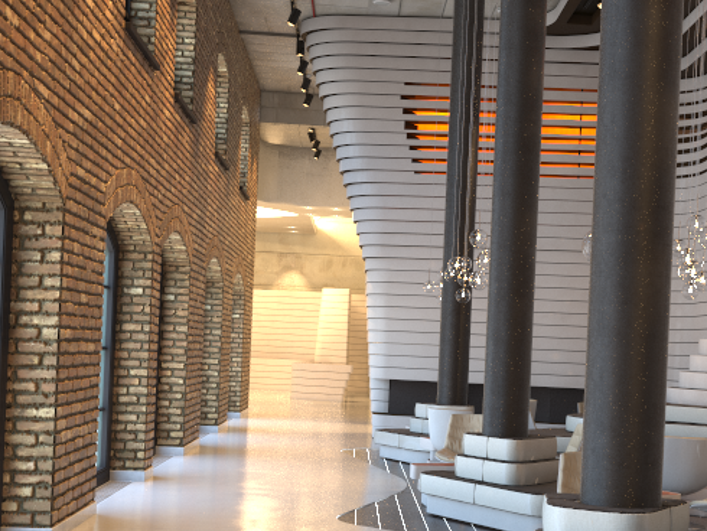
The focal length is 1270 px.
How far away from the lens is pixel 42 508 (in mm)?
8500

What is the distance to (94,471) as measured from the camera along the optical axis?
987 centimetres

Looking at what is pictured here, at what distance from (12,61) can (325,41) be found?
11.9 metres

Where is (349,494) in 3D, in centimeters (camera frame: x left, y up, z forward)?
(3, -212, 1175)

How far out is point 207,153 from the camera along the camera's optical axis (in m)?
16.6

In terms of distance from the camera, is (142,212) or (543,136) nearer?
(142,212)

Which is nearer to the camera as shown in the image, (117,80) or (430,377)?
(117,80)

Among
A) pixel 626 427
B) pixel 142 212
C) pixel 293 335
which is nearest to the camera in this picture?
pixel 626 427

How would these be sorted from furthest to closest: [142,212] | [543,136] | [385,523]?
[543,136], [142,212], [385,523]

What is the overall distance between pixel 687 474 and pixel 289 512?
3.24 m

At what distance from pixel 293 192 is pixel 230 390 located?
9.56 metres

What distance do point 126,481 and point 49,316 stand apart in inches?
160

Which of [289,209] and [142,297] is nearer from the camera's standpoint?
[142,297]

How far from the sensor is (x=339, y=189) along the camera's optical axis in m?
31.2

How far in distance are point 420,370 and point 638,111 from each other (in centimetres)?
1329

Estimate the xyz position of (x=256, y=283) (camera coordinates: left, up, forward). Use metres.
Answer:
(2.93, -0.58, 39.42)

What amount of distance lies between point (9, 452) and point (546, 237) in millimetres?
11115

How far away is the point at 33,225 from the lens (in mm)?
8611

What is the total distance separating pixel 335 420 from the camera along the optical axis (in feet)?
75.8

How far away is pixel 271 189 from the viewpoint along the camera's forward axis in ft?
103

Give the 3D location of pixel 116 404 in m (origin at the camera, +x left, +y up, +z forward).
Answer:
(2.24, -1.33, 12.32)

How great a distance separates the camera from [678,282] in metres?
17.5

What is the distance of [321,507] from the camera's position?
10741mm
